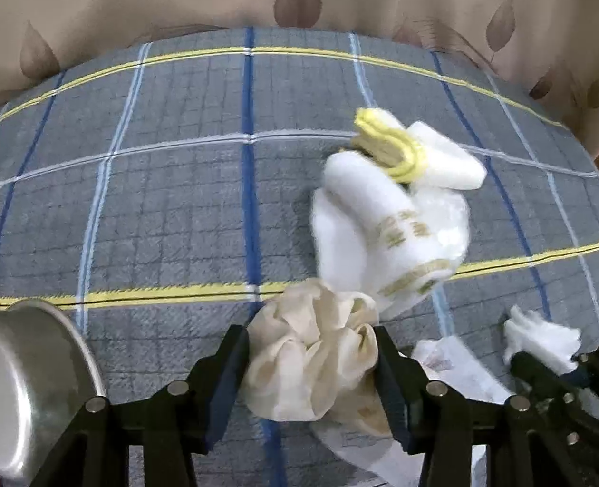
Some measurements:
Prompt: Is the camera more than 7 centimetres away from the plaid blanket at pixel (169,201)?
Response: yep

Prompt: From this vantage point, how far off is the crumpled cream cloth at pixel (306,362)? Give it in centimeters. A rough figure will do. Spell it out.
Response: nine centimetres

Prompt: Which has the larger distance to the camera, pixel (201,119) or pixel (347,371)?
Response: pixel (201,119)

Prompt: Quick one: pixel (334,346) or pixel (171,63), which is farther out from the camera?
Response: pixel (171,63)

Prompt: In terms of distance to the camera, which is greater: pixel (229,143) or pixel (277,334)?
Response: pixel (229,143)

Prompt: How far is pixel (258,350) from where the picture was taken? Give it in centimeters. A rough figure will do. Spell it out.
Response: ten centimetres

